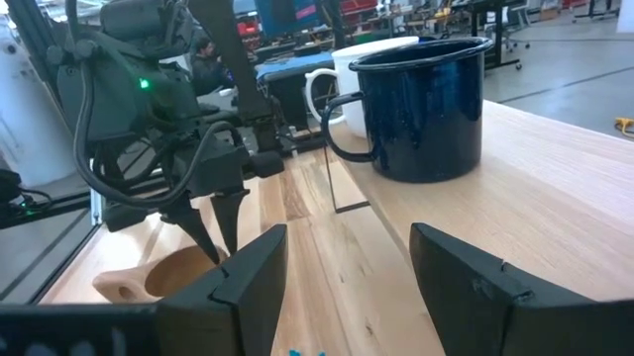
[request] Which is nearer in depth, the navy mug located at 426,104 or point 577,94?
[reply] The navy mug located at 426,104.
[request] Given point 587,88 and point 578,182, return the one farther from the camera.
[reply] Point 587,88.
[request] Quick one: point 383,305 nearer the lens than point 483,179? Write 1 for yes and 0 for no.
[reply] 0
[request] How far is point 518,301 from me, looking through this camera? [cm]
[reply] Around 5.8 centimeters.
